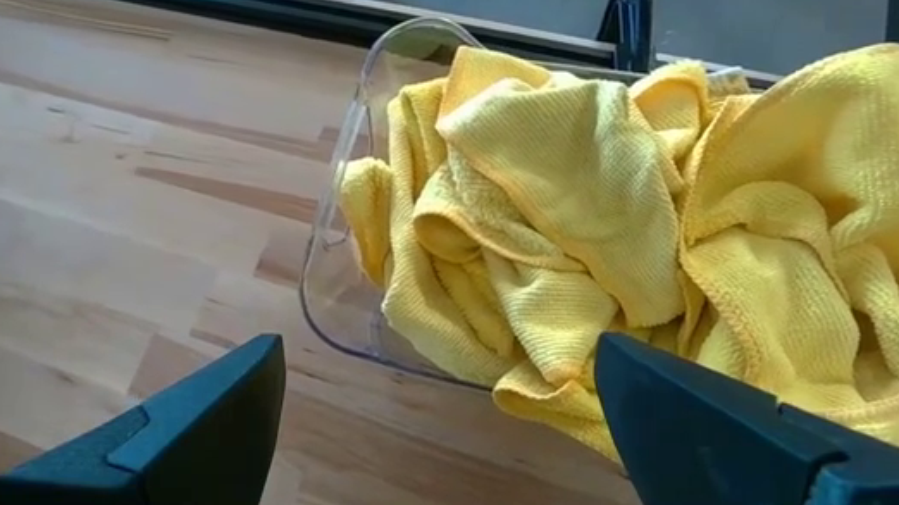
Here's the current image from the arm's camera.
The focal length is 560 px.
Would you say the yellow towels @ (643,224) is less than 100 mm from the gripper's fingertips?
No.
